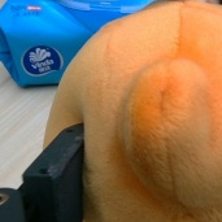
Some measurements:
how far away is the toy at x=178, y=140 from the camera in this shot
2.4 in
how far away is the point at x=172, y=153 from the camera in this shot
2.5 in
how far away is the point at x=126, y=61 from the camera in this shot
3.0 in
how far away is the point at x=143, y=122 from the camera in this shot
2.5 in
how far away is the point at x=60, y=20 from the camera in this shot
10.2 in
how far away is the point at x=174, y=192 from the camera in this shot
2.5 in
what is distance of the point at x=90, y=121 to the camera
3.1 in
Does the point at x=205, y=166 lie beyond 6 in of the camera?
no
